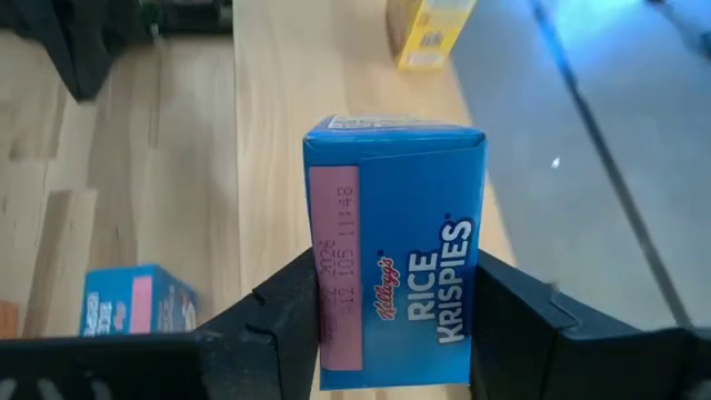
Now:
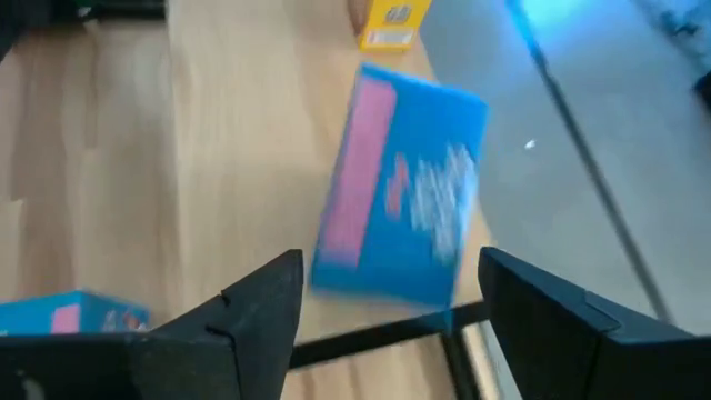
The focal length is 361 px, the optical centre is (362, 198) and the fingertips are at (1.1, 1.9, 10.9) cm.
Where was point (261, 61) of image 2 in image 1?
[311, 78]
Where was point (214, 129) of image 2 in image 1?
[269, 138]
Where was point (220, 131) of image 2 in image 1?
[274, 140]
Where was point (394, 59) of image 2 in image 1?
[427, 79]
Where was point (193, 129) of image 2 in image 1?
[252, 136]
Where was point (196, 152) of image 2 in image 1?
[253, 160]
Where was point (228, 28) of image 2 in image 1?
[284, 48]
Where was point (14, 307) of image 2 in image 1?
[101, 274]
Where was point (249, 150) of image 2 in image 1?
[298, 158]
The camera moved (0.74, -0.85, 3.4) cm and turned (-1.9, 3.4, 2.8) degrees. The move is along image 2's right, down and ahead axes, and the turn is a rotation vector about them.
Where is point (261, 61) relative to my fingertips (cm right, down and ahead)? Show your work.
In image 1: (311, 78)
Lens distortion: small
Corrected for the turn = (311, 78) rotated by (1.9, -3.4, -2.8) degrees = (282, 66)
Parallax in x = 282 - 261 = 21 px
Pixels from centre = 282 - 362 = -80 px
Depth = (focal length * move right - pixels from centre * move ahead) / parallax = (361 * 0.74 - (-80) * 3.4) / 21 = (267.14 - (-272)) / 21 = 539.14 / 21 = 25.7 cm
Right of the camera = (x - centre x) * depth / focal length = (261 - 362) * 25.7 / 361 = -7.2 cm
Down from the camera = (y - centre y) * depth / focal length = (61 - 198) * 25.7 / 361 = -9.8 cm
Offset = (right, down, depth) - fingertips = (-7.2, -9.8, 25.7) - (1.1, 1.9, 10.9) = (-8.3, -11.7, 14.8) cm
Between the fingers? no
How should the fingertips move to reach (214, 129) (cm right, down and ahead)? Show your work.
In image 1: (269, 138)
Lens distortion: small
Corrected for the turn = (269, 138) rotated by (1.9, -3.4, -2.8) degrees = (242, 130)
Parallax in x = 242 - 214 = 28 px
Pixels from centre = 242 - 362 = -120 px
Depth = (focal length * move right - pixels from centre * move ahead) / parallax = (361 * 0.74 - (-120) * 3.4) / 28 = (267.14 - (-408)) / 28 = 675.14 / 28 = 24.1 cm
Right of the camera = (x - centre x) * depth / focal length = (214 - 362) * 24.1 / 361 = -9.9 cm
Down from the camera = (y - centre y) * depth / focal length = (129 - 198) * 24.1 / 361 = -4.6 cm
Offset = (right, down, depth) - fingertips = (-9.9, -4.6, 24.1) - (1.1, 1.9, 10.9) = (-11.0, -6.5, 13.2) cm
Between the fingers? no
